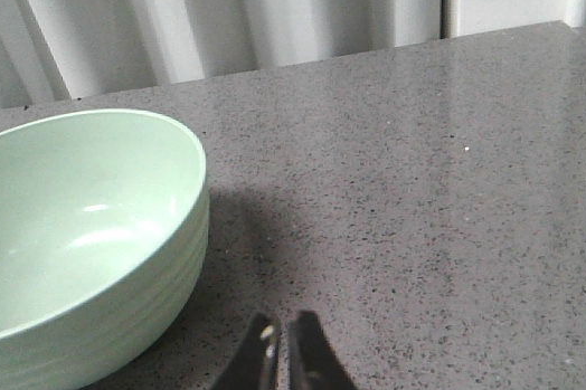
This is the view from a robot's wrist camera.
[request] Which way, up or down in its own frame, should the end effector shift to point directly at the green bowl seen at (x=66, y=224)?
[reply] Down.
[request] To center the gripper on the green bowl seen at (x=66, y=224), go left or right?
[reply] Left!
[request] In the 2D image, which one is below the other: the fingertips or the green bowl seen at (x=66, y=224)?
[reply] The fingertips.
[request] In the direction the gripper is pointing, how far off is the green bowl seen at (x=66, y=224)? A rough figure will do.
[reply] About 26 centimeters.
